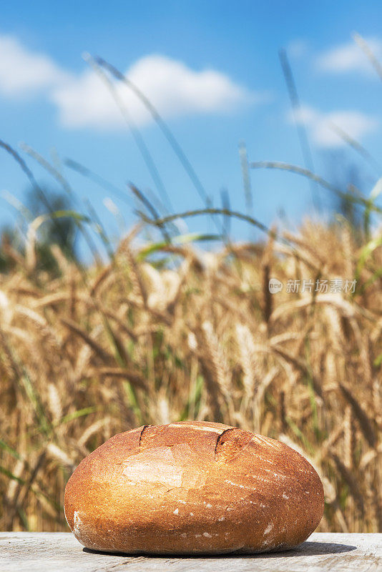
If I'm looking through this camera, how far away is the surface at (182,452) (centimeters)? 96.2 centimeters.
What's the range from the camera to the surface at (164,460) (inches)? About 37.7 inches.
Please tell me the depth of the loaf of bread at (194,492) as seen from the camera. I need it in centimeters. 93.4 centimeters.
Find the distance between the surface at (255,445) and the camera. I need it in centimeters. Somewhere near 98.5 centimeters.
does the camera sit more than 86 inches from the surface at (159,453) No.
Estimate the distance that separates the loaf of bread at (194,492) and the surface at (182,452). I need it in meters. Around 0.044 meters.
